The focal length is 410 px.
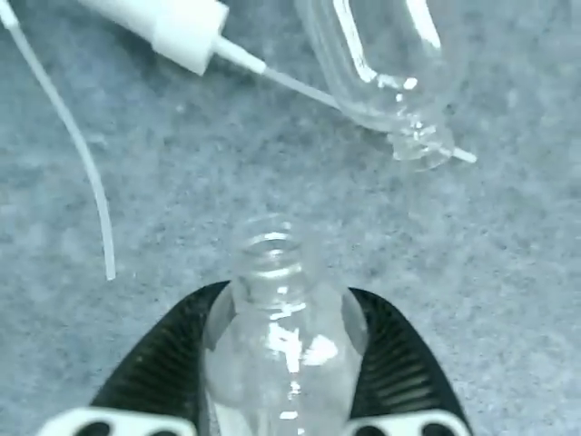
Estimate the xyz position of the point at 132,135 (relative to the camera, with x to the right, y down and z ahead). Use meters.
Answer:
(-0.062, -0.031, 0.153)

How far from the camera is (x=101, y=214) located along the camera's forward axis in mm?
163

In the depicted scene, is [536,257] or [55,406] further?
[55,406]

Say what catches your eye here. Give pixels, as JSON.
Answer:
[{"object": "uncapped bottle", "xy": [272, 259]}]

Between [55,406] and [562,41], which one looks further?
[55,406]

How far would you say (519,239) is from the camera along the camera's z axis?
0.169 m

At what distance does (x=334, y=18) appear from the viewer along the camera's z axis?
139 millimetres

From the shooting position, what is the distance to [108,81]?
14.6cm

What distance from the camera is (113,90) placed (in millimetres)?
148

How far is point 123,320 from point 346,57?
0.143m

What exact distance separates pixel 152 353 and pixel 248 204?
0.268 ft

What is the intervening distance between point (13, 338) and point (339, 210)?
0.519 ft

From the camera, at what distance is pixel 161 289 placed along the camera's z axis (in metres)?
0.176

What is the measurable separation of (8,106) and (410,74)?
14.6 cm

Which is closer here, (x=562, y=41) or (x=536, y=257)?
(x=562, y=41)

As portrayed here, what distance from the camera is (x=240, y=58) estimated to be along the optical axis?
5.29 inches

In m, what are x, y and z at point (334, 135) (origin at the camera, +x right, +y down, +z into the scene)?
(0.013, -0.031, 0.153)

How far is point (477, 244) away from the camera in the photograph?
0.169 m
